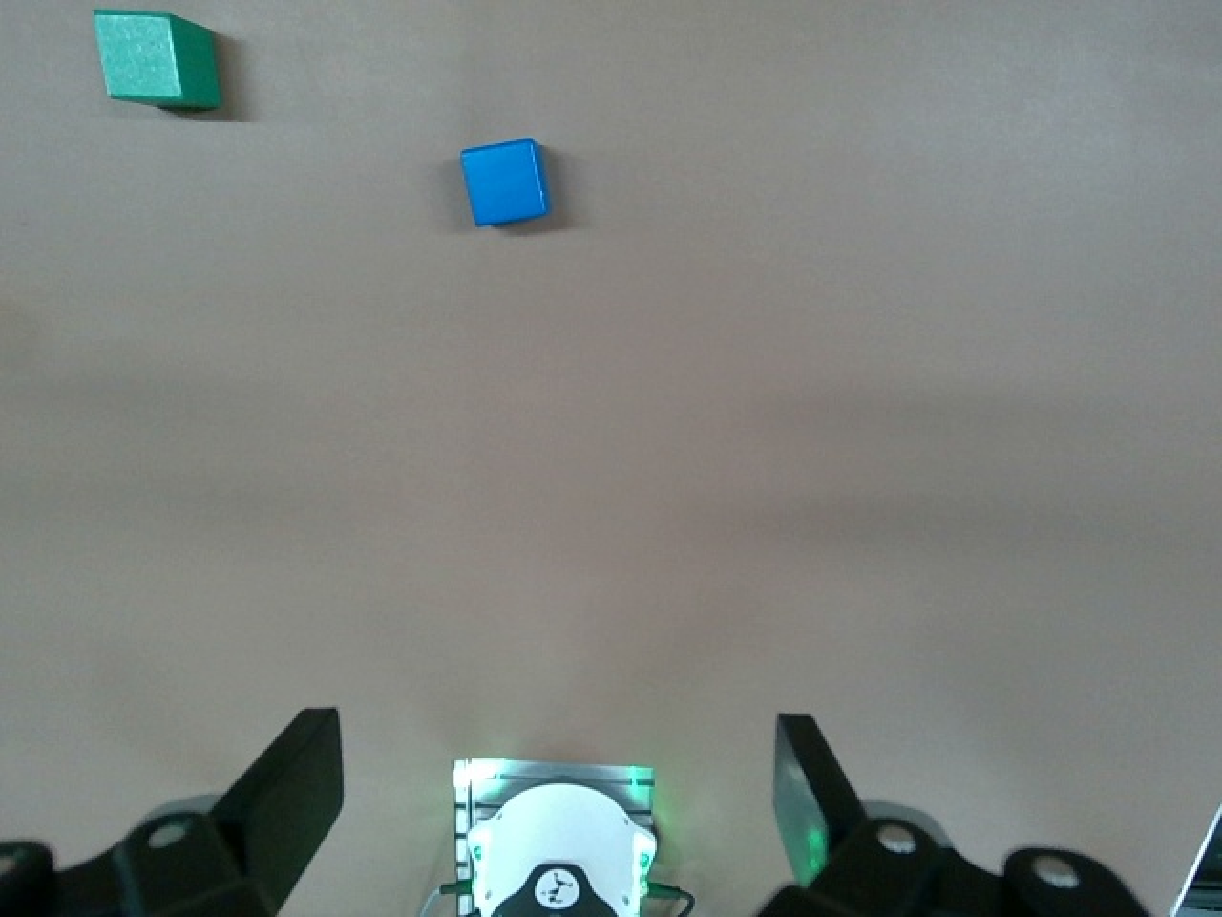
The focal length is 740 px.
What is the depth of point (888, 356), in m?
0.58
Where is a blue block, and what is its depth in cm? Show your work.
Position in the image: (506, 182)
Opposite edges: (468, 189), (545, 175)
Span in pixels = √((545 − 468)² + (189 − 175)²) = 78 px
Actual span ≈ 5.3 cm
Depth = focal length × actual span / span in pixels = 740 × 5.3 / 78 = 50.3 cm
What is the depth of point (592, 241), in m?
0.55
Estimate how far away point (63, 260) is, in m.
0.56
